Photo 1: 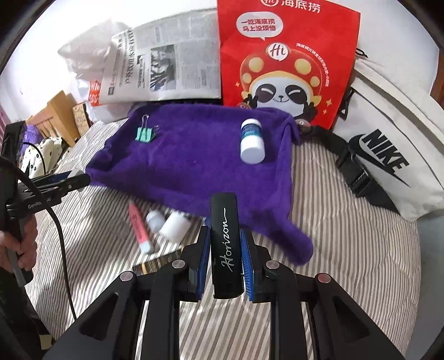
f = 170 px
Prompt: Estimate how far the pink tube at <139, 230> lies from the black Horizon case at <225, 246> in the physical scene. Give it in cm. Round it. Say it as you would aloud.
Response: fourteen centimetres

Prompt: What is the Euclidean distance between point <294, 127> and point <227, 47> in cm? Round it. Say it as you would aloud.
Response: nineteen centimetres

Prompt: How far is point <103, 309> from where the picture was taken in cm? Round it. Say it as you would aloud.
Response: four centimetres

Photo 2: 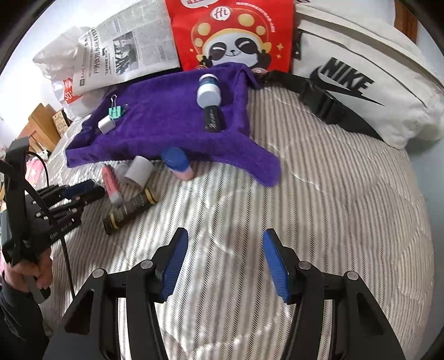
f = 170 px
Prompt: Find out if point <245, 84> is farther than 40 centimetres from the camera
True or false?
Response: false

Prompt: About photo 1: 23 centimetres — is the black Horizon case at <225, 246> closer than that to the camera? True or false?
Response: true

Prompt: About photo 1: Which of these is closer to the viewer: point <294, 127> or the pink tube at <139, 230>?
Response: the pink tube at <139, 230>

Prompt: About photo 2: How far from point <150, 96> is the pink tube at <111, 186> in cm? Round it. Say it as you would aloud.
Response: twenty-three centimetres

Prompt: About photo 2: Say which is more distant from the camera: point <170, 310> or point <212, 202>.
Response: point <212, 202>

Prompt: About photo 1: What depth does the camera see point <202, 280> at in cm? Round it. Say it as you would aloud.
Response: seven centimetres

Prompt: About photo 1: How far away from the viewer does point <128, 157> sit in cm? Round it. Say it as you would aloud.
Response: twenty-nine centimetres

